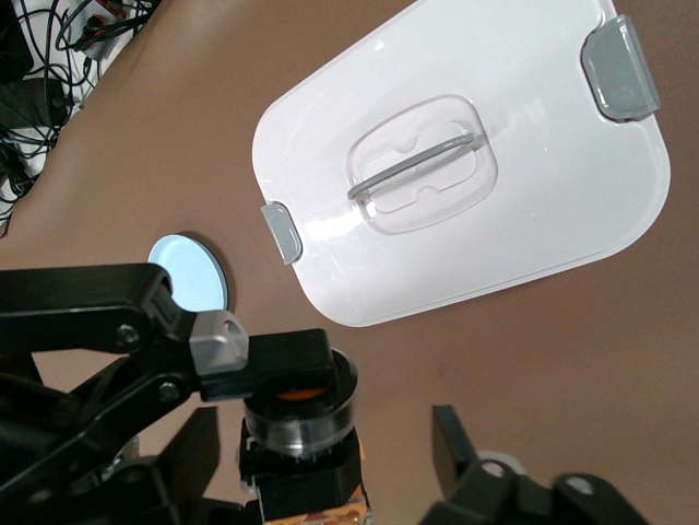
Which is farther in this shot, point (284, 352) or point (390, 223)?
point (390, 223)

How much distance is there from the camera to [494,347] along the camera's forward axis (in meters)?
0.523

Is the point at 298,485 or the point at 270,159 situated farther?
the point at 270,159

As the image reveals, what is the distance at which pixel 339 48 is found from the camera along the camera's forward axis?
524mm

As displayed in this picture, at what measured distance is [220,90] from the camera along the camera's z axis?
0.622 meters

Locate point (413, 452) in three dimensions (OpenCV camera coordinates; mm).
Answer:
(90, 275, 617)

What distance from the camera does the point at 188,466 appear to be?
12.5 cm

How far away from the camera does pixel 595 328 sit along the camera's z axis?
1.526ft

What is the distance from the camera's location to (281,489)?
21.9 centimetres

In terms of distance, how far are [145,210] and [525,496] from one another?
0.792m

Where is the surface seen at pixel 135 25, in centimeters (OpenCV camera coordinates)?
(-33.9, -37.5, 65.8)

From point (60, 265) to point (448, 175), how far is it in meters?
0.934

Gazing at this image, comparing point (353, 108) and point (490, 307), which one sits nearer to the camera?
point (353, 108)

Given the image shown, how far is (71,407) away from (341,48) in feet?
1.576

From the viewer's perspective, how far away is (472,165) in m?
0.338

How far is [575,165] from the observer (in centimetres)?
30.6

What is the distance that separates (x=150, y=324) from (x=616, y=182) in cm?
31.0
